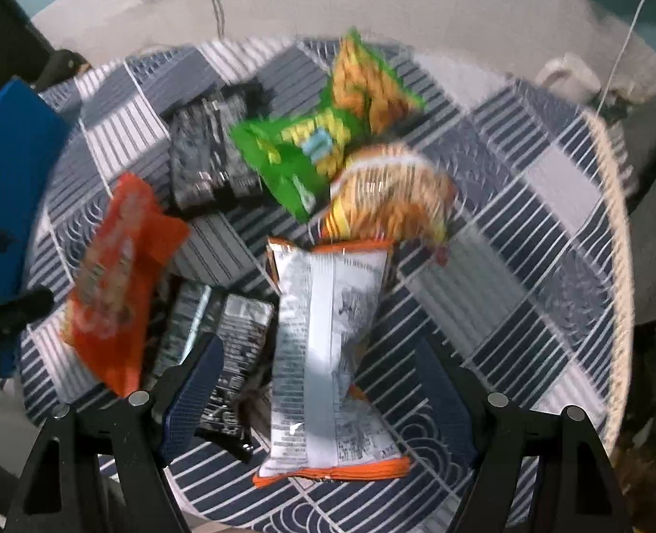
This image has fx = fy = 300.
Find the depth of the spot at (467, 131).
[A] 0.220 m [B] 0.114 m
A
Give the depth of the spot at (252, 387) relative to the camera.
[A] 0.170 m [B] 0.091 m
A
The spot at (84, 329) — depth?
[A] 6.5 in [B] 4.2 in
A
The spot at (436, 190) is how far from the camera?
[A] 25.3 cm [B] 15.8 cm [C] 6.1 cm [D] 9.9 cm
B
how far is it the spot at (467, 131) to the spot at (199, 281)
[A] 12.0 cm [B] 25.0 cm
B
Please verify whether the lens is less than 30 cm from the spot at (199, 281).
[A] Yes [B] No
A
